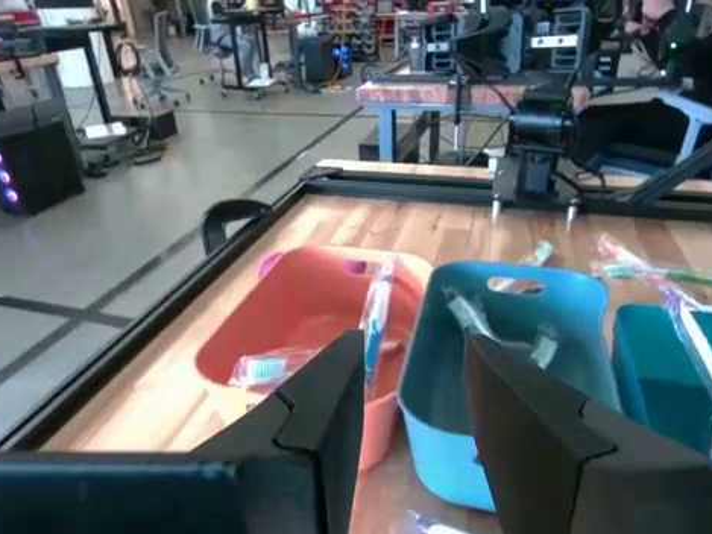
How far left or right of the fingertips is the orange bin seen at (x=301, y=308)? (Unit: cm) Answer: Lining my fingers up with the orange bin seen at (x=301, y=308) takes a sideways move of 7.9 cm to the left.
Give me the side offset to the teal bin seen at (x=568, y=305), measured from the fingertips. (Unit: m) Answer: To line the gripper up with the teal bin seen at (x=568, y=305), it needs to move 0.159 m to the right.
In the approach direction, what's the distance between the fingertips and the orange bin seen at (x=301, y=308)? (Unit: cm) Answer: The approach depth from the fingertips to the orange bin seen at (x=301, y=308) is about 34.7 cm.
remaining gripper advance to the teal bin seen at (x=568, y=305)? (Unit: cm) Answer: Only counting the approach direction, the teal bin seen at (x=568, y=305) is forward of the fingertip plane by 29.3 cm.
